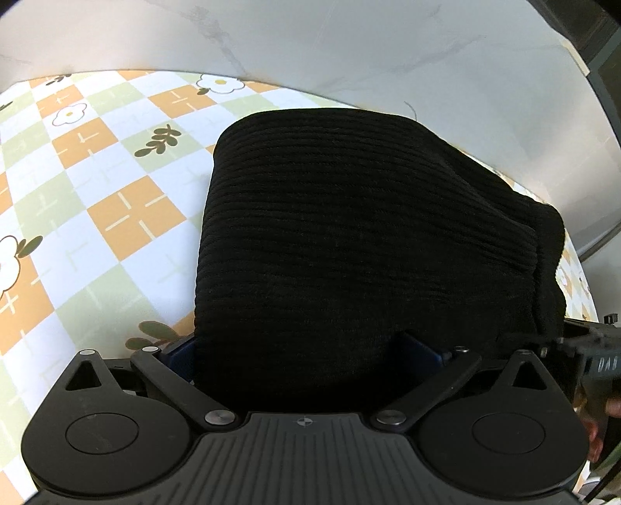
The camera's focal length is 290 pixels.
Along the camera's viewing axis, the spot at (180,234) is 18.9 cm out.
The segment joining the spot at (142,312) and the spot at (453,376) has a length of 16.7 cm.
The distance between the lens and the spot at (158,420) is 5.7 cm.
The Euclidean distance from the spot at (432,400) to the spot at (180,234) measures 18.3 cm.
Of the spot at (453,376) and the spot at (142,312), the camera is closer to the spot at (453,376).
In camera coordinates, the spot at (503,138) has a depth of 34.7 cm.
